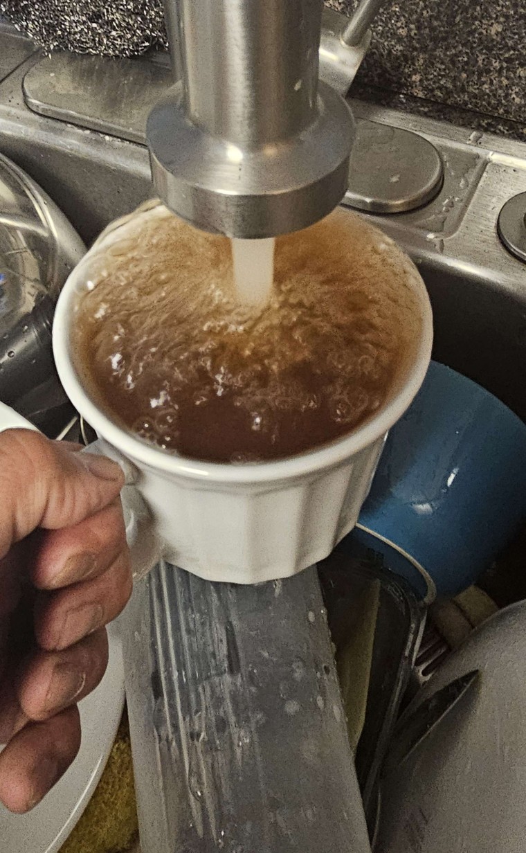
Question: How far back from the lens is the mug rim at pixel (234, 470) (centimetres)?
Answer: approximately 31.5 centimetres

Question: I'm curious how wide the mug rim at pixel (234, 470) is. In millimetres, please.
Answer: approximately 100 millimetres

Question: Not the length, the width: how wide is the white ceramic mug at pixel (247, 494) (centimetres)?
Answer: approximately 12.2 centimetres

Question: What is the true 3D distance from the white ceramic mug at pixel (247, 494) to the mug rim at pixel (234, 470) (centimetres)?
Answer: approximately 1.8 centimetres

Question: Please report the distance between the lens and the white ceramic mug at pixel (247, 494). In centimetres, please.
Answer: approximately 33.1 centimetres

